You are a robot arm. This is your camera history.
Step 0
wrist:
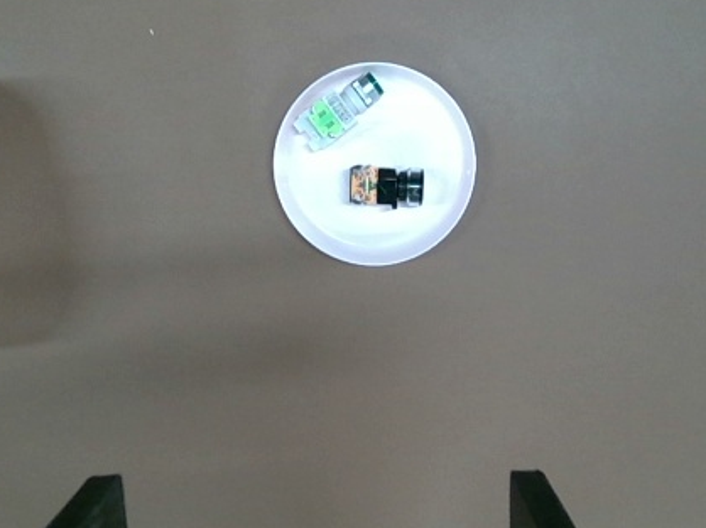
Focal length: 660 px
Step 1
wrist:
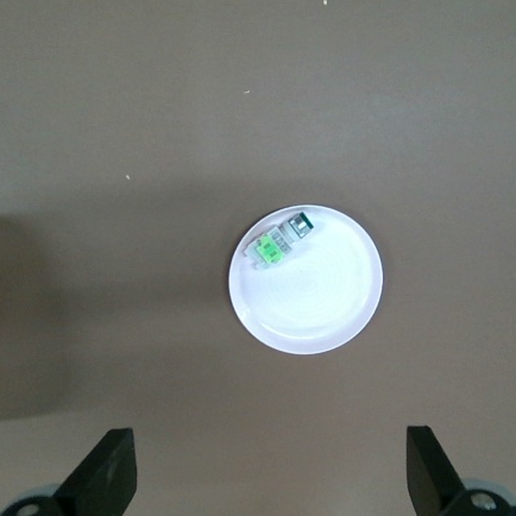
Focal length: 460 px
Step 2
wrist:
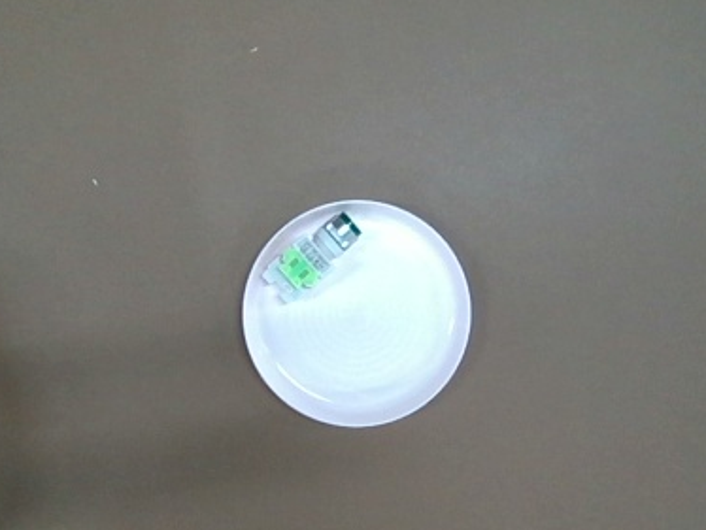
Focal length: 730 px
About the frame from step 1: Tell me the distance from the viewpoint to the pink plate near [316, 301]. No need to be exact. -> 57 cm
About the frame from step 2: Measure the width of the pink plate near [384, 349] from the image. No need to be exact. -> 19 cm
